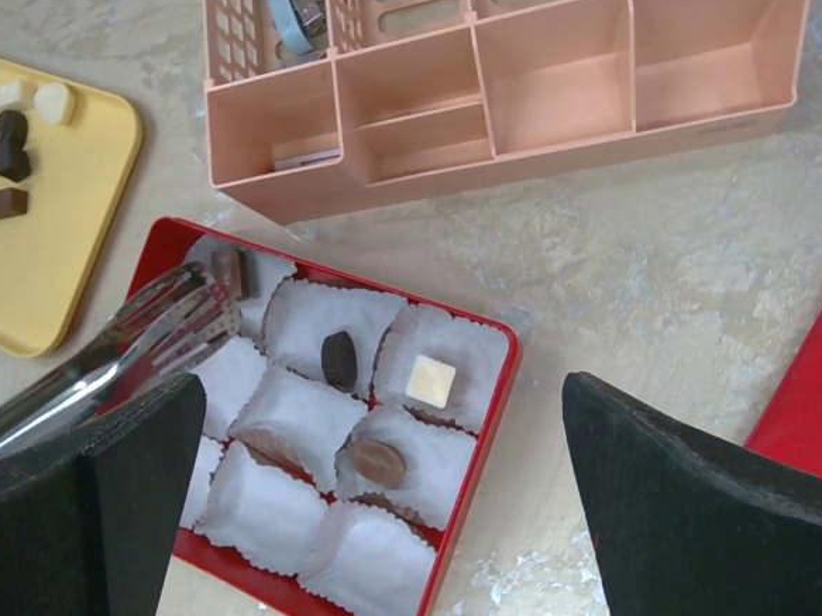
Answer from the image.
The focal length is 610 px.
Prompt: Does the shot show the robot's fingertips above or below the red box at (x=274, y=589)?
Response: above

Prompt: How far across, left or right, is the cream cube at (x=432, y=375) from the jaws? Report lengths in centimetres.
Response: 2.9cm right

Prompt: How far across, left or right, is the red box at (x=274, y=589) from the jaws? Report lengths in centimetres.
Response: 6.9cm left

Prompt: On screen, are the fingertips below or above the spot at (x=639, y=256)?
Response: below

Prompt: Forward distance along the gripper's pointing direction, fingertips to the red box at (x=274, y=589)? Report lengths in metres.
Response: roughly 0.025m

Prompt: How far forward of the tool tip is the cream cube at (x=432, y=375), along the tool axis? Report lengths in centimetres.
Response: roughly 13.0cm

